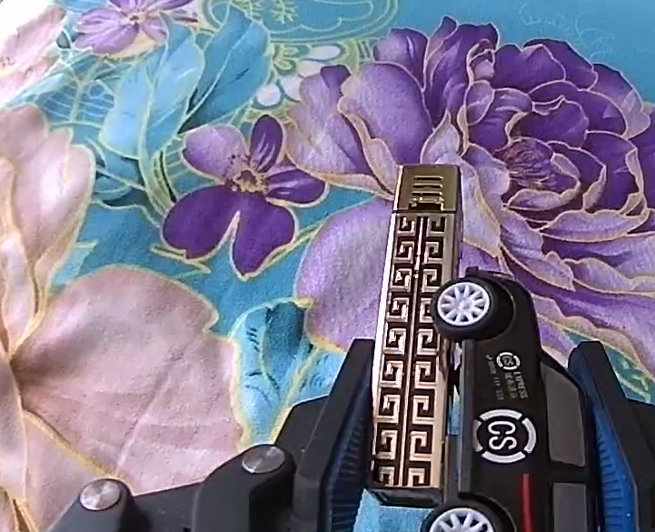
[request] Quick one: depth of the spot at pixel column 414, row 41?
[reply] 27.5cm.
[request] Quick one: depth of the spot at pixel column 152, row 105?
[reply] 25.1cm.
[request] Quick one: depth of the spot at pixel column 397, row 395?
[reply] 10.1cm.
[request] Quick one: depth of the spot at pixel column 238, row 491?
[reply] 7.6cm.
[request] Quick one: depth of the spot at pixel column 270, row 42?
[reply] 27.7cm.
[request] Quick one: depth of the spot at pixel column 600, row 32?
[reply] 27.6cm.
